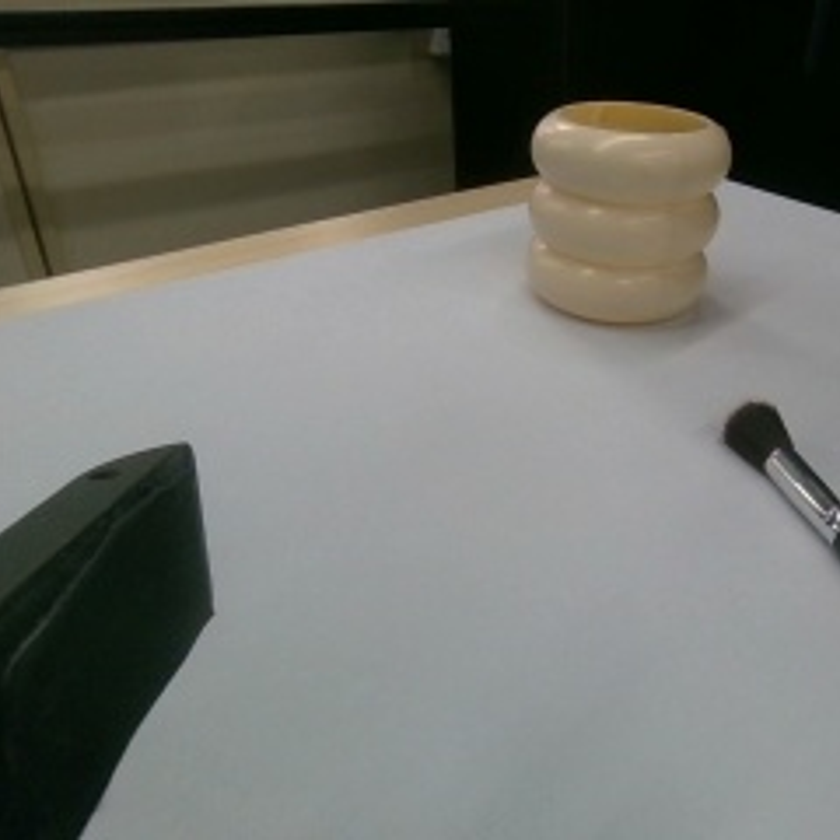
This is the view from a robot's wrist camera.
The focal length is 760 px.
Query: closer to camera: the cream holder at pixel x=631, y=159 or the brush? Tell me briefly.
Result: The brush sits closer.
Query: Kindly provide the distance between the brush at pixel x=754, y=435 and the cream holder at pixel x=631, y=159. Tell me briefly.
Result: The distance is about 5.8 in.
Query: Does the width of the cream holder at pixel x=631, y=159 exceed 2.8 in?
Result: yes
